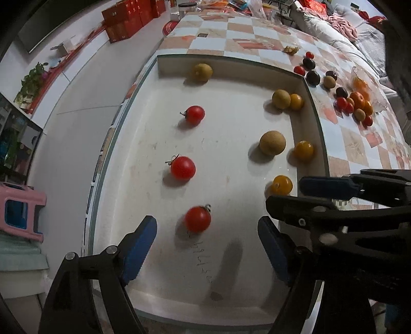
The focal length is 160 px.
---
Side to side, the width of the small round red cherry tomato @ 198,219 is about 2.3 cm.
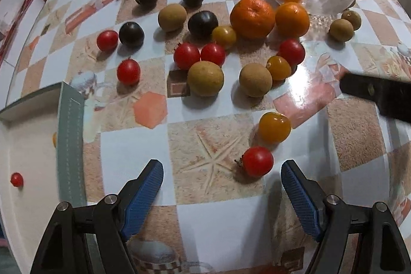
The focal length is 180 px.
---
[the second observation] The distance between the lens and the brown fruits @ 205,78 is 12.5 cm.
